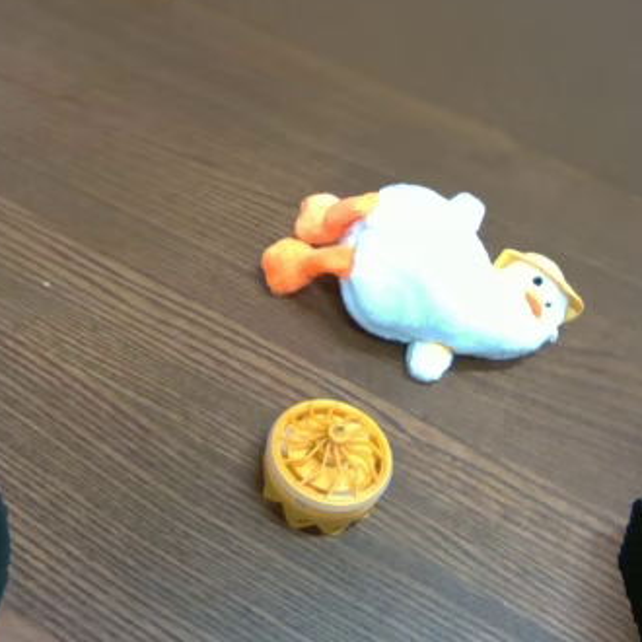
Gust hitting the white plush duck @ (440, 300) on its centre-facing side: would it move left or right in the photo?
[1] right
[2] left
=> [1] right
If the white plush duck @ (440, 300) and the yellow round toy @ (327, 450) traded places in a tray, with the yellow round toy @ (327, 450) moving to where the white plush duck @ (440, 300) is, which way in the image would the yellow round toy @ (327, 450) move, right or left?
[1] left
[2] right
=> [2] right
